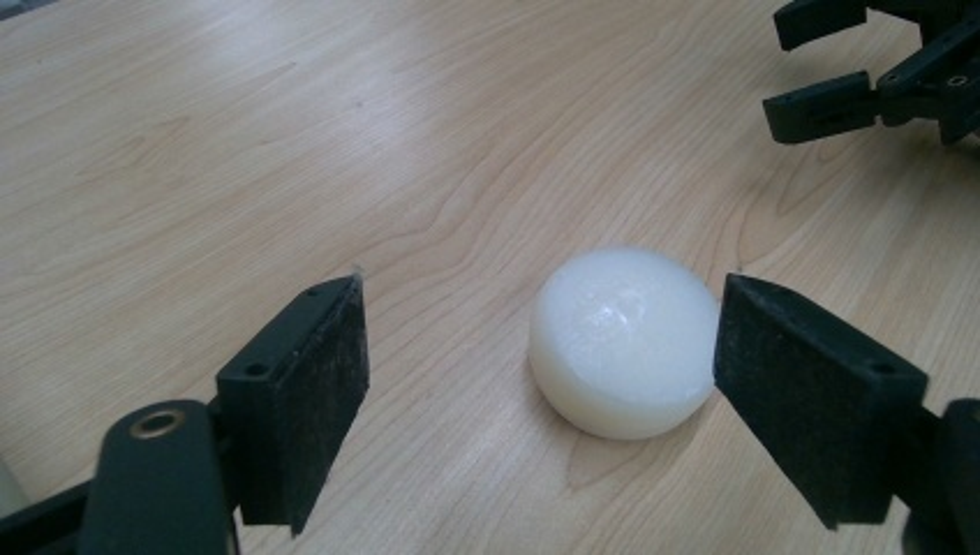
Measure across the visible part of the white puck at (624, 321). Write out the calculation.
Real span ≈ 6.6 cm
Edges: (614, 437), (631, 248)
Apparent span = √((631 - 614)² + (437 - 248)²) = 190 px
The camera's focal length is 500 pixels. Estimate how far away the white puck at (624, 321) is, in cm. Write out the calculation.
Depth = focal length · real span / apparent span = 500 · 6.6 / 190 = 17.4 cm
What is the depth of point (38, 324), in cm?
20.5
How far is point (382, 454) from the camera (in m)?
0.175
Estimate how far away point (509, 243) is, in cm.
22.8
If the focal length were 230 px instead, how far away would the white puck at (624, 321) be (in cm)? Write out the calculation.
Depth = focal length · real span / apparent span = 230 · 6.6 / 190 = 8.0 cm
